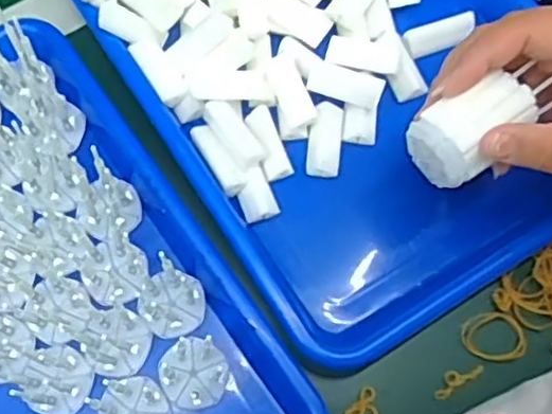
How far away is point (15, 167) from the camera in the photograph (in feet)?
1.331

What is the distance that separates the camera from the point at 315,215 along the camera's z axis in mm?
430

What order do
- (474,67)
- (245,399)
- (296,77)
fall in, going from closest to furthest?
(474,67) < (245,399) < (296,77)

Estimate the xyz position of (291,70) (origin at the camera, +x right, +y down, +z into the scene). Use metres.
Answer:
(0.009, -0.086, 0.435)

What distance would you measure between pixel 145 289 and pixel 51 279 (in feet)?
0.182

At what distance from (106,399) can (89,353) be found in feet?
0.092

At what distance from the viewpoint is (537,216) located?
1.386 feet

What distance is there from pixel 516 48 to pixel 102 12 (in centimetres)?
24.9

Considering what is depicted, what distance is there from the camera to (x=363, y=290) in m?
0.413

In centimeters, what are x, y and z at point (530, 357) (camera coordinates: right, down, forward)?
(14.3, 8.6, 40.9)

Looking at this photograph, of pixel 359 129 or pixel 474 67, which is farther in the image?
pixel 359 129

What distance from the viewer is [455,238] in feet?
1.399

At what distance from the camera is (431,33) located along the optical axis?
45.6 centimetres

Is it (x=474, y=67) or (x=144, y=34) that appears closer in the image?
(x=474, y=67)

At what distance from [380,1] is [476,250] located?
0.172 m

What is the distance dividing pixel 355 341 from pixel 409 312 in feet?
0.123

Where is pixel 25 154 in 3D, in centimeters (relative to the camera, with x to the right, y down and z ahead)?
(-15.5, -3.3, 40.9)

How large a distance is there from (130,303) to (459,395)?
195 mm

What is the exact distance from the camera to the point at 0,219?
39.7 centimetres

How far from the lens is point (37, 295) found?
388 millimetres

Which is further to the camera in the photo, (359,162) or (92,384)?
(359,162)

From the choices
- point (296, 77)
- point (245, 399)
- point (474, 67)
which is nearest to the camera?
point (474, 67)

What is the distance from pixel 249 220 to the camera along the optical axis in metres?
0.423
